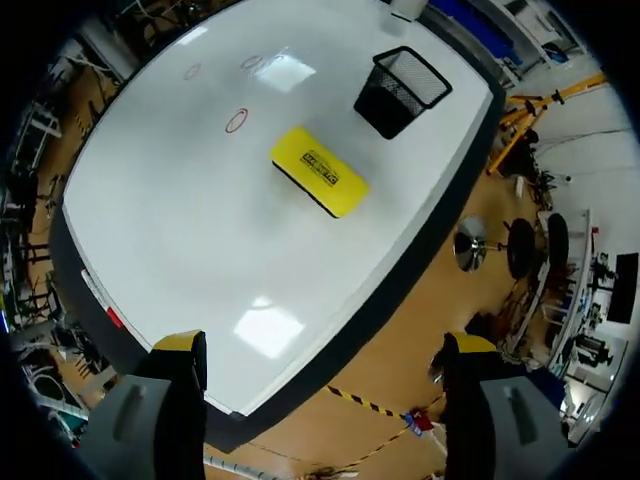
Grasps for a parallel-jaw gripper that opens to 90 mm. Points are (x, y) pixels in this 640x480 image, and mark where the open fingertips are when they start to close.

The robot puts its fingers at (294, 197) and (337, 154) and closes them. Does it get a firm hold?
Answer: Yes

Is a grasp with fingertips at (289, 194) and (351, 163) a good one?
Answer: Yes

